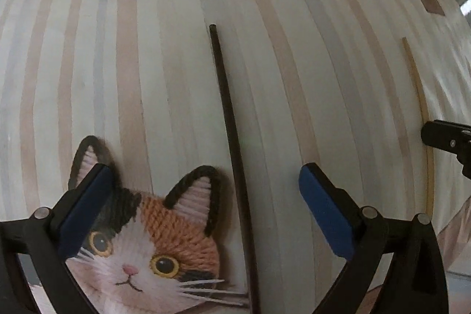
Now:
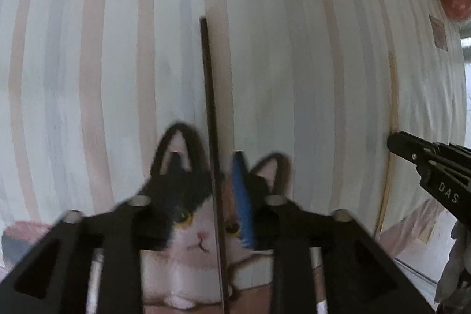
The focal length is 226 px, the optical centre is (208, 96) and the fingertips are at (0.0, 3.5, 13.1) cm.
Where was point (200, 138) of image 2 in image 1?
[112, 153]
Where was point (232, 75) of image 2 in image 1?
[140, 83]
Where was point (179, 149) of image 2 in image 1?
[91, 162]
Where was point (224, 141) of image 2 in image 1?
[138, 156]
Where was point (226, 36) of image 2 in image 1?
[135, 45]
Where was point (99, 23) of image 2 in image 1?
[38, 54]
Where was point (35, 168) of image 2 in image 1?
out of view
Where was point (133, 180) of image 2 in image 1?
[55, 191]
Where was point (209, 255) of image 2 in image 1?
[144, 297]
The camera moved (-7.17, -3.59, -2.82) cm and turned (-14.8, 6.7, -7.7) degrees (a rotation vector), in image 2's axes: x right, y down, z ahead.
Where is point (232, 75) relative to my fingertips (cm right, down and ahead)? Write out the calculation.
In image 1: (140, 83)
Lens distortion: small
With the camera's turn undone = (140, 83) rotated by (14.8, -6.7, 7.7) degrees = (112, 8)
Parallax in x = 112 - 232 = -120 px
Pixels from centre = 112 - 208 = -96 px
Depth = (focal length × move right - pixels from centre × move ahead) / parallax = (226 × (-7.17) - (-96) × (-2.82)) / (-120) = (-1620.42 - 270.72) / (-120) = -1891.14 / (-120) = 15.8 cm
Right of the camera = (x - centre x) × depth / focal length = (232 - 208) × 15.8 / 226 = 1.7 cm
Down from the camera = (y - centre y) × depth / focal length = (75 - 96) × 15.8 / 226 = -1.5 cm
From the fingertips = (right, down, depth) - fingertips = (1.7, -1.5, 15.8) - (0.0, 3.5, 13.1) = (1.7, -5.0, 2.7) cm
If I closed now, would that point be between the fingertips? no
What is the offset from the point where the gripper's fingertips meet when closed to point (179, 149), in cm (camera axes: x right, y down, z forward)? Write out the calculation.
In image 1: (91, 162)
Lens distortion: too large to triangulate
Estimated depth ≈ 14.8 cm
Right of the camera = (x - centre x) × depth / focal length = (179 - 208) × 14.8 / 226 = -1.9 cm
Down from the camera = (y - centre y) × depth / focal length = (149 - 96) × 14.8 / 226 = 3.5 cm
From the fingertips = (right, down, depth) - fingertips = (-1.9, 3.5, 14.8) - (0.0, 3.5, 13.1) = (-1.9, 0.0, 1.7) cm
If I closed now, would that point be between the fingertips? no
